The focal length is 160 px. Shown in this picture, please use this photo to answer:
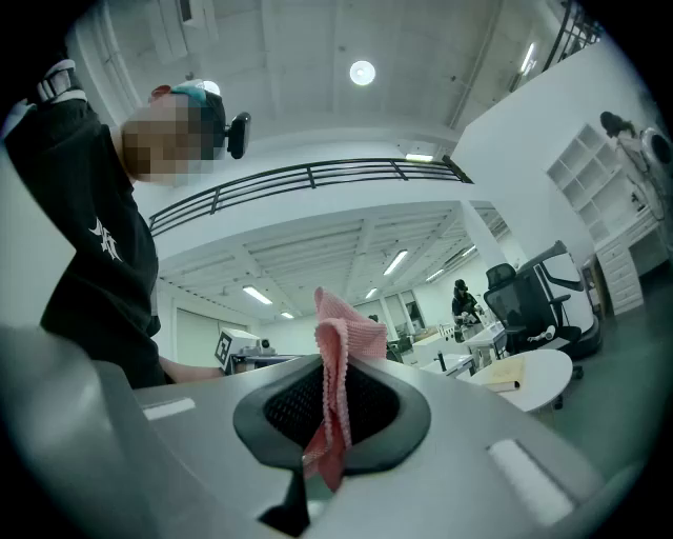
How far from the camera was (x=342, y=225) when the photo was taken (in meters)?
2.474

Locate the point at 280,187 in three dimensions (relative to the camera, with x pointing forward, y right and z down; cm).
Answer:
(217.6, -85.6, -129.3)

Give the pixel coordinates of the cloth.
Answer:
(338, 370)

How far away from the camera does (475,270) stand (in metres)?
4.786

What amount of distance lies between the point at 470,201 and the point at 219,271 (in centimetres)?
471.4

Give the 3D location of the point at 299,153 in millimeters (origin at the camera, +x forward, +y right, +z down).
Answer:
(2829, -783, -2512)

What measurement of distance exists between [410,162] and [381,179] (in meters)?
1.097

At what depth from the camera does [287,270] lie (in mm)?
3236

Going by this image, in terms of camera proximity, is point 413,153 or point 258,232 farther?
point 413,153

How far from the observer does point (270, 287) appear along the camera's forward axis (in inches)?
145.75

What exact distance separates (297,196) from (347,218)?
0.704 m

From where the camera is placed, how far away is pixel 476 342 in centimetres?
150.8

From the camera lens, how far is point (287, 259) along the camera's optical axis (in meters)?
2.890

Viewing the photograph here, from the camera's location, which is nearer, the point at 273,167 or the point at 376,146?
the point at 273,167

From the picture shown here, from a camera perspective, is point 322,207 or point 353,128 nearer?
point 322,207

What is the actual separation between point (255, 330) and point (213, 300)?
113.30 inches

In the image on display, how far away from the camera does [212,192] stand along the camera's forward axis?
2.075 metres

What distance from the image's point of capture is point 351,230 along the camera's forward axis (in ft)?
8.708

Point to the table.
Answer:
(537, 380)
